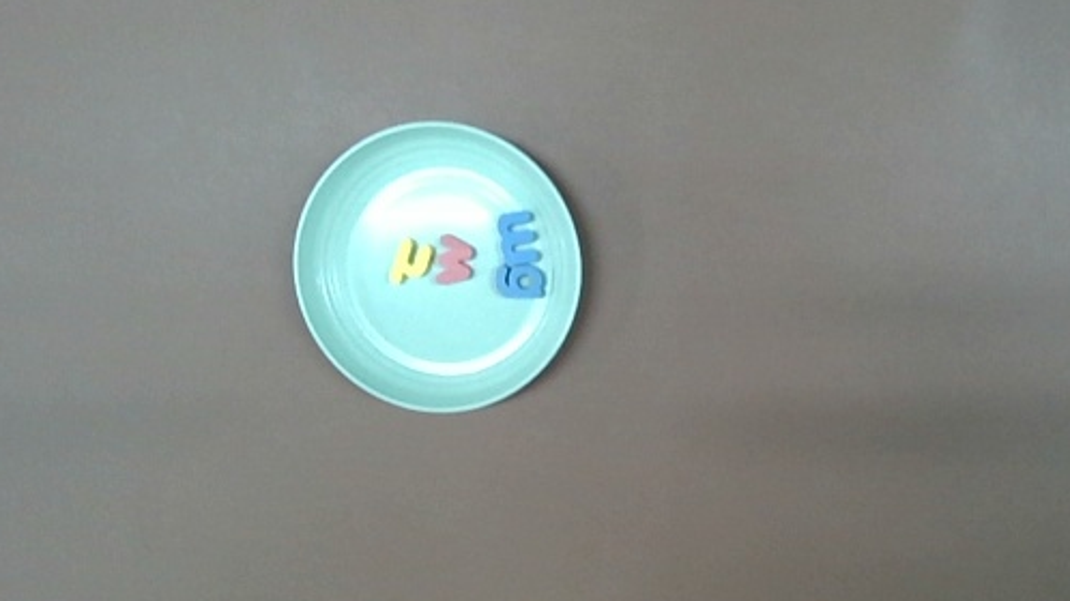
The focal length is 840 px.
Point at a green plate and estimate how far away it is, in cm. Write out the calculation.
Location: (439, 269)
Endpoints: (438, 123), (438, 411)
Apparent size = 411 - 123 = 288 px
True size ≈ 19.9 cm
Depth = focal length * true size / apparent size = 840 * 19.9 / 288 = 58.0 cm
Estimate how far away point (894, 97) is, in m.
0.57
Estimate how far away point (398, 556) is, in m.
0.63
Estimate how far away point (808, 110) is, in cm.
57.4
